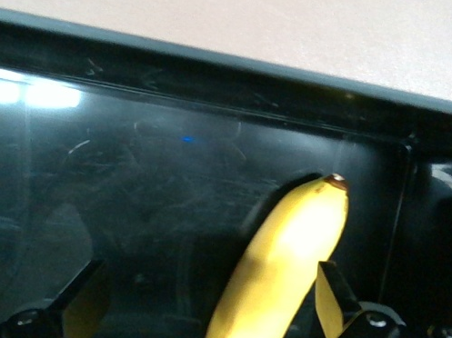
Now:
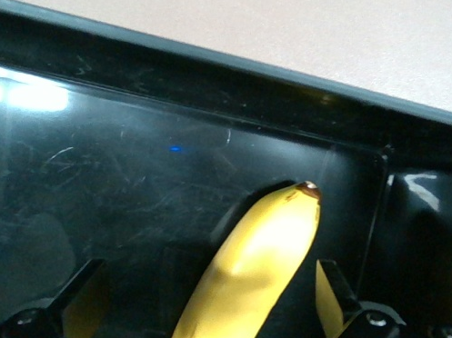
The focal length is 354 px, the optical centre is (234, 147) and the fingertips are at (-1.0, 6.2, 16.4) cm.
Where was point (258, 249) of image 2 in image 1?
[290, 240]
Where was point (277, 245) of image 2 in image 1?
[308, 236]
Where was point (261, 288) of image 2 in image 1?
[294, 277]
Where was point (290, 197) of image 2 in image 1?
[319, 190]
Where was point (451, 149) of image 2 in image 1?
out of view
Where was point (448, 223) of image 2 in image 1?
out of view
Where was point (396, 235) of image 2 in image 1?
[421, 222]
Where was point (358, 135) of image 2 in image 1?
[382, 127]
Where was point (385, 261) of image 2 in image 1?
[411, 248]
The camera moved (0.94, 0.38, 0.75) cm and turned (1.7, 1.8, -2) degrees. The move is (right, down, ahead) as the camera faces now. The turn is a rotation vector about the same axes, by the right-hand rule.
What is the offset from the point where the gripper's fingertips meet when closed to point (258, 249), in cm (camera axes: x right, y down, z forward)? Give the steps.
Match in image 1: (290, 240)
Lens distortion: small
Without the rotation = (290, 240) rotated by (-1.7, -1.8, 2) degrees = (276, 253)
Shift in x = 276 - 258 = 18 px
Pixels from centre = 276 - 234 = 42 px
Depth = (focal length * move right - pixels from centre * move ahead) / shift = (354 * 0.94 - 42 * 0.75) / 18 = (332.76 - 31.5) / 18 = 301.26 / 18 = 16.7 cm
Right of the camera = (x - centre x) * depth / focal length = (258 - 234) * 16.7 / 354 = 1.1 cm
Down from the camera = (y - centre y) * depth / focal length = (249 - 147) * 16.7 / 354 = 4.8 cm
From the fingertips = (right, down, depth) - fingertips = (1.1, 4.8, 16.7) - (-1.0, 6.2, 16.4) = (2.1, -1.4, 0.3) cm
Would closing now pinch that exact spot? maybe
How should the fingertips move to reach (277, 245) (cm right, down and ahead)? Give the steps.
Match in image 1: (308, 236)
Lens distortion: small
Without the rotation = (308, 236) rotated by (-1.7, -1.8, 2) degrees = (294, 249)
Shift in x = 294 - 277 = 17 px
Pixels from centre = 294 - 234 = 60 px
Depth = (focal length * move right - pixels from centre * move ahead) / shift = (354 * 0.94 - 60 * 0.75) / 17 = (332.76 - 45) / 17 = 287.76 / 17 = 16.9 cm
Right of the camera = (x - centre x) * depth / focal length = (277 - 234) * 16.9 / 354 = 2.1 cm
Down from the camera = (y - centre y) * depth / focal length = (245 - 147) * 16.9 / 354 = 4.7 cm
From the fingertips = (right, down, depth) - fingertips = (2.1, 4.7, 16.9) - (-1.0, 6.2, 16.4) = (3.1, -1.5, 0.5) cm
Would closing now pinch that exact spot? maybe
